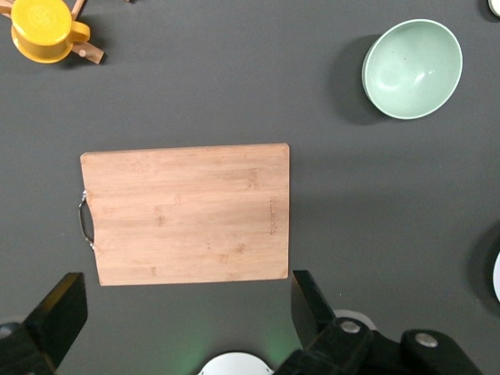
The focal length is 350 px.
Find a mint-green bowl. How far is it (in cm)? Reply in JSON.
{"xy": [412, 66], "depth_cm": 52.5}
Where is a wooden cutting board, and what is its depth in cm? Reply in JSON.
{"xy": [184, 215], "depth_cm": 58.3}
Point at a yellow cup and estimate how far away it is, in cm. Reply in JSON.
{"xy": [44, 29], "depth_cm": 42.0}
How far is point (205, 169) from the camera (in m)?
0.562
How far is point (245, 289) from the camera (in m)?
0.629
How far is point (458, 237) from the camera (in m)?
0.607
